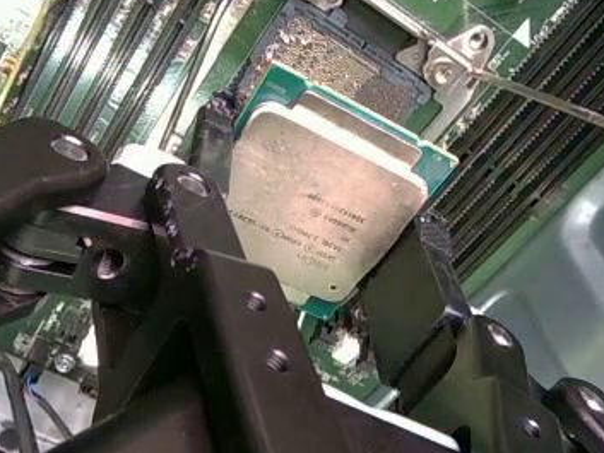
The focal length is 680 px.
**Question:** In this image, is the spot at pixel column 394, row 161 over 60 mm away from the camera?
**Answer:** yes

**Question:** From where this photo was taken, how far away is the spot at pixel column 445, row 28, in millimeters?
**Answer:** about 197 mm

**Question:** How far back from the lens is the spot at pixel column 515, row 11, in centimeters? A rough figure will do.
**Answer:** about 20 cm

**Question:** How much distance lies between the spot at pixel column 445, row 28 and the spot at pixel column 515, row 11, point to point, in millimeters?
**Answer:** about 20 mm

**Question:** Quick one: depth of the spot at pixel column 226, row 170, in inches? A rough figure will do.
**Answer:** about 5 in

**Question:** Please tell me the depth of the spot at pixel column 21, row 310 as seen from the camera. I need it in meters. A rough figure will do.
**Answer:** about 0.10 m

